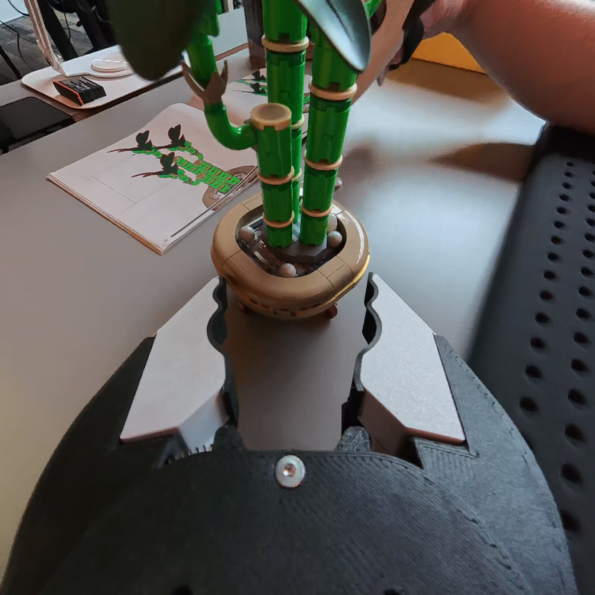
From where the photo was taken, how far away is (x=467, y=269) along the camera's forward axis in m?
0.215

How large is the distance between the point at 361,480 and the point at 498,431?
3.8 cm

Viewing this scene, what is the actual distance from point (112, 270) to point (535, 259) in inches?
13.38

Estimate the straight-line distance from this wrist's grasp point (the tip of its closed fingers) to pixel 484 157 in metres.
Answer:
0.309

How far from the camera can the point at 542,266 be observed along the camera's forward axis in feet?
0.627

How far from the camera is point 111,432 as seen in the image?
61mm

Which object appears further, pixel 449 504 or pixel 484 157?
pixel 484 157

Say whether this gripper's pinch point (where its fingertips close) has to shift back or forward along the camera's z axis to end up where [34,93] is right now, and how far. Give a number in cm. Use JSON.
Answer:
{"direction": "forward", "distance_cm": 20.3}

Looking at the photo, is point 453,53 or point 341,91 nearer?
point 341,91

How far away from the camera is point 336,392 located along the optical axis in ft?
0.534

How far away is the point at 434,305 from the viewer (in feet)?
0.646

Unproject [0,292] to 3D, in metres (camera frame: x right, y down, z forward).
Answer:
(-0.230, -0.004, 0.193)

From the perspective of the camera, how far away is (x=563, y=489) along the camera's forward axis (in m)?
0.121

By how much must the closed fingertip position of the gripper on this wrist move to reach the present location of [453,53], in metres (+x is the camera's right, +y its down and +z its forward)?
(0.263, -0.396, 0.268)

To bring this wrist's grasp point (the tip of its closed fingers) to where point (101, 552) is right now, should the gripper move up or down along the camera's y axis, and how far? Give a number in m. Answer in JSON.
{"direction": "down", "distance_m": 0.056}

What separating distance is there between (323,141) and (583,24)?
0.357 metres

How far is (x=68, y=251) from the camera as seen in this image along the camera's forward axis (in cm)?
21.5

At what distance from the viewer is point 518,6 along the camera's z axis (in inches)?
9.60

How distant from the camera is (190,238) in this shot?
22.7 cm

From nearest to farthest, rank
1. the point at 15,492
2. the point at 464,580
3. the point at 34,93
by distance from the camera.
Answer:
the point at 464,580, the point at 15,492, the point at 34,93

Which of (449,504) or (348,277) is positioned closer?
(449,504)

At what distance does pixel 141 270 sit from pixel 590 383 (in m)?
0.316

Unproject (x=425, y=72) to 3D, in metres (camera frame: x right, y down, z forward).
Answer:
(0.216, -0.381, 0.422)

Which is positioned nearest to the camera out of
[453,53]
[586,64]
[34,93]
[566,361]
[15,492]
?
[15,492]

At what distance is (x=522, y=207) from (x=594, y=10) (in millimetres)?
193

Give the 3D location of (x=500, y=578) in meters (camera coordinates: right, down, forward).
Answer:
(0.031, 0.043, 0.038)

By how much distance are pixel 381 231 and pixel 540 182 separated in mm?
171
